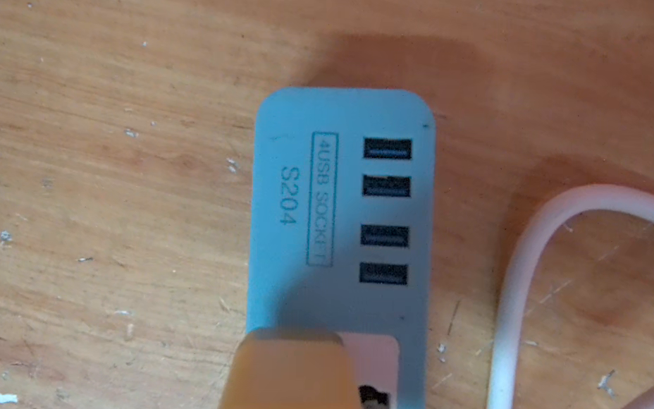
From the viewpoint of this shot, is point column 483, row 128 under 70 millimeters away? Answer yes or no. No.
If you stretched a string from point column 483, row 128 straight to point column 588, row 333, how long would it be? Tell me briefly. 69 millimeters
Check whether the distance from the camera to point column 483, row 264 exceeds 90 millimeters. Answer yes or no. Yes.
